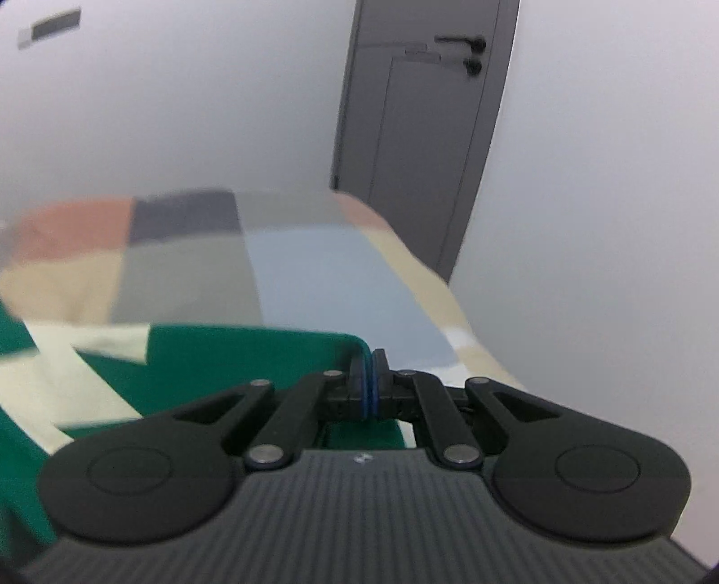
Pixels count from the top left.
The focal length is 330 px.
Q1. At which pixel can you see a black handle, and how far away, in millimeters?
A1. (478, 44), 723 mm

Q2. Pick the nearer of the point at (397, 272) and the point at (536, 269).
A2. The point at (397, 272)

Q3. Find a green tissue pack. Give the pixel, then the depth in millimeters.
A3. Not in this picture

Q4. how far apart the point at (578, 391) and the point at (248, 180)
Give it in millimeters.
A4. 1560 mm

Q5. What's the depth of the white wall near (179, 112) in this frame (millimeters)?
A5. 1181 mm

